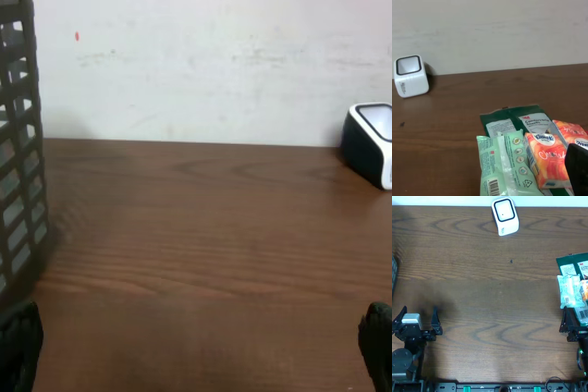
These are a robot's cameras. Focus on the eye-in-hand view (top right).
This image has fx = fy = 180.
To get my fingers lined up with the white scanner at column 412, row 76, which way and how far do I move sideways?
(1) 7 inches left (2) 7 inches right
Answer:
1
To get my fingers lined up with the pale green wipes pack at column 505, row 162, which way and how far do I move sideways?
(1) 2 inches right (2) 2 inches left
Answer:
1
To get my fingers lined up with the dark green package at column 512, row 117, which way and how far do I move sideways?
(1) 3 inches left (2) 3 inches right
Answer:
2
